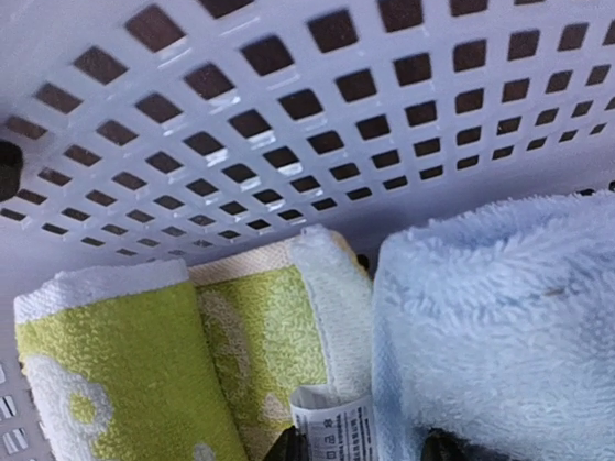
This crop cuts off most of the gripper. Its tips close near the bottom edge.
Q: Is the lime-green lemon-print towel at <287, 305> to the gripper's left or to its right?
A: left
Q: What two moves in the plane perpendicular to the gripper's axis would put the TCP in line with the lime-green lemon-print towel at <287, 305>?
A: left 0.021 m and up 0.032 m
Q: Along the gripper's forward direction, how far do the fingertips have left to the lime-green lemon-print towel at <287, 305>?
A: 0.022 m
